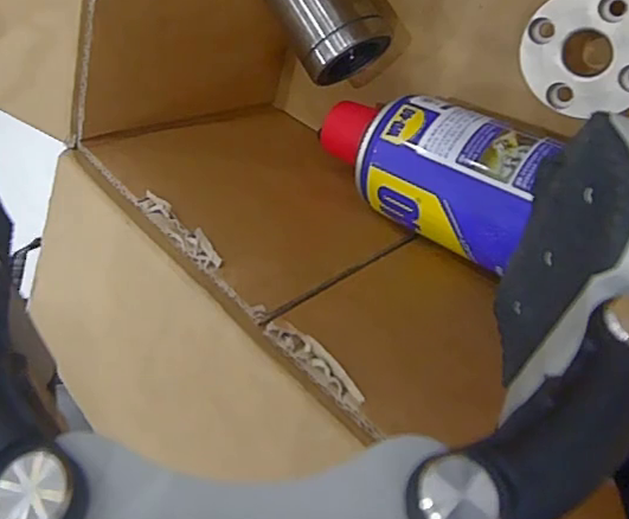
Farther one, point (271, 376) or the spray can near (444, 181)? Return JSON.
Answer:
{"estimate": "spray can near (444, 181)"}
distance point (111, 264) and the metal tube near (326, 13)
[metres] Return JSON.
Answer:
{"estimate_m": 0.171}
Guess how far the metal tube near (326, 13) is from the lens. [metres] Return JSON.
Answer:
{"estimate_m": 0.291}
